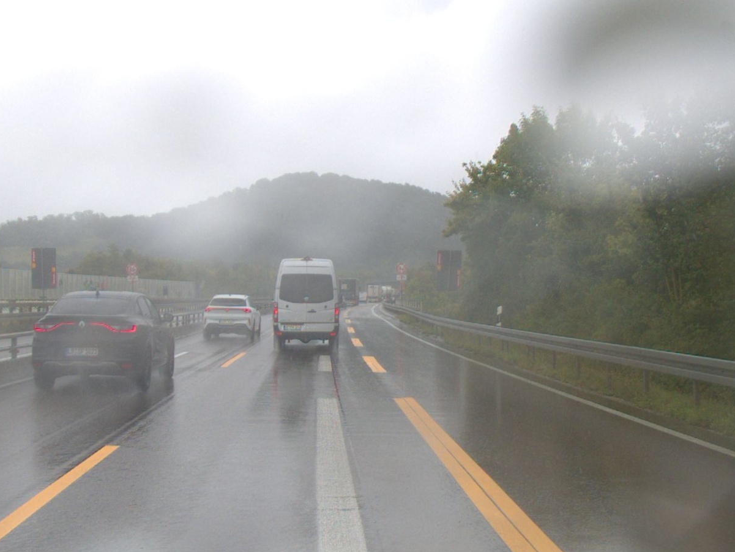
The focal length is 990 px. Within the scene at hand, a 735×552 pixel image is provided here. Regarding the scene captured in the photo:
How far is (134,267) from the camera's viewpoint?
6685cm

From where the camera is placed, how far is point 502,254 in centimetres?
4509

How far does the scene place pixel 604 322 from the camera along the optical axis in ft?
97.7

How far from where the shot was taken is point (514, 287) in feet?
147

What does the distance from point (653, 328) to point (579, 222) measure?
9794 mm

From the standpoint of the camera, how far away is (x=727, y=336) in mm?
21360

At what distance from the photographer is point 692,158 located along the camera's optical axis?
21621mm

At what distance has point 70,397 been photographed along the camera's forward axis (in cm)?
1436

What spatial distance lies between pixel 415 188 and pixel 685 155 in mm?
47984

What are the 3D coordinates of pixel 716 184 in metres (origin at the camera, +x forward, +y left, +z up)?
(23.34, -8.16, 2.04)

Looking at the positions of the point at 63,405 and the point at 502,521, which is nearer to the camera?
the point at 502,521

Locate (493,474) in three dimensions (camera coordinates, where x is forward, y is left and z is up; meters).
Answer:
(8.59, -1.09, -1.64)

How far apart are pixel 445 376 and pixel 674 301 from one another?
4442 cm

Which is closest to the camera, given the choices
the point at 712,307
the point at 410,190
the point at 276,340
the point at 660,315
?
the point at 712,307

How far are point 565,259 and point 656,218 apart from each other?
9693mm

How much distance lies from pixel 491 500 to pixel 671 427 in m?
5.31

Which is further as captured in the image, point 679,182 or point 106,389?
point 679,182

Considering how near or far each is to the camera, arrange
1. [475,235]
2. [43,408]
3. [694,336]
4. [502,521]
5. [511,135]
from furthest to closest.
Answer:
[475,235]
[511,135]
[694,336]
[43,408]
[502,521]

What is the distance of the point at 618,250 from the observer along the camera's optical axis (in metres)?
29.5

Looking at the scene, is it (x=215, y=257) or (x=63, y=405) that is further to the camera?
(x=215, y=257)

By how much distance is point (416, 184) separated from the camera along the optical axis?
69.0m

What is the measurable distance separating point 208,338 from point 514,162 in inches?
704

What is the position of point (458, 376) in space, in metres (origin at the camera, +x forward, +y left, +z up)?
(68.62, -6.29, -6.65)
